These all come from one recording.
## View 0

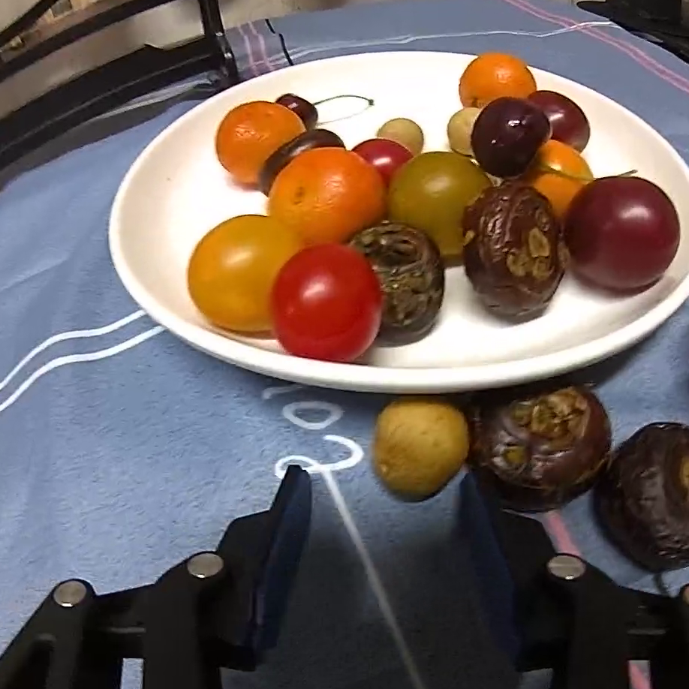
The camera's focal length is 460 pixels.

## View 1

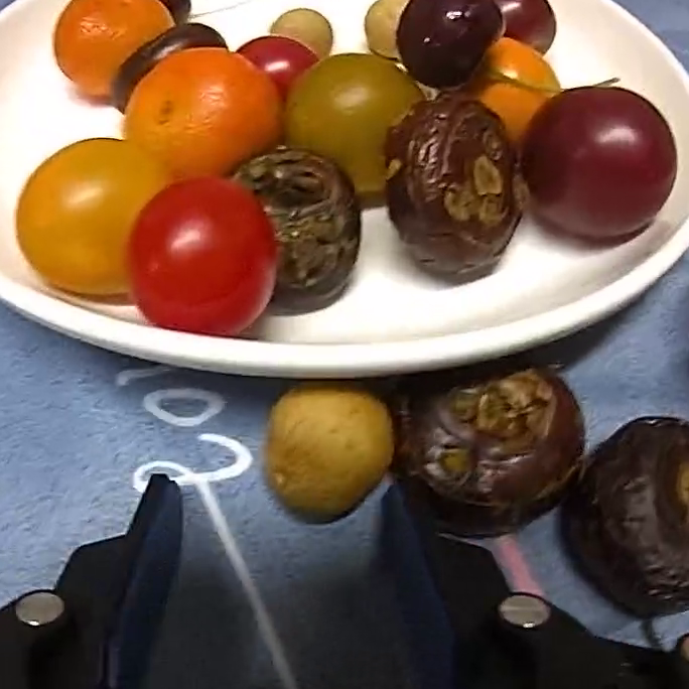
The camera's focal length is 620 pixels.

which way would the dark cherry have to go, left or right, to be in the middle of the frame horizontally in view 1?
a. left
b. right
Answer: a.
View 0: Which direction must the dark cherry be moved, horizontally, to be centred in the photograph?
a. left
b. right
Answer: a.
